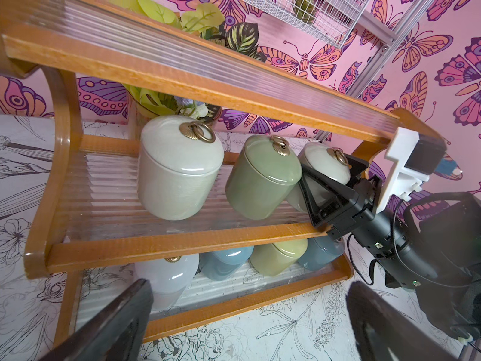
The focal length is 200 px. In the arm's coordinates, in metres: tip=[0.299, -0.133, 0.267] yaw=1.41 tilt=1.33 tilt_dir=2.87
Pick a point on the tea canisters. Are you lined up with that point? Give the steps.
Tea canisters: pixel (180, 174)
Going straight down, the gripper lands: below the image
Error right in the image ≈ -0.050 m
Error up in the image ≈ 0.086 m
Image right, in the arm's axes = (cos(yaw), sin(yaw)) = (cos(1.41), sin(1.41)) = (0.160, 0.987)
Image up, in the arm's axes = (-sin(yaw), cos(yaw)) = (-0.987, 0.160)
Move = error right × image right + error up × image up = -0.050 × (0.160, 0.987) + 0.086 × (-0.987, 0.160) = (-0.093, -0.036) m
Goal = tip + move = (0.299, -0.133) + (-0.093, -0.036) = (0.206, -0.169) m
Length of the move = √((-0.093)² + (-0.036)²) = 0.100 m
Lined up (within 0.02 m)? 0.100 ≥ 0.02, so no
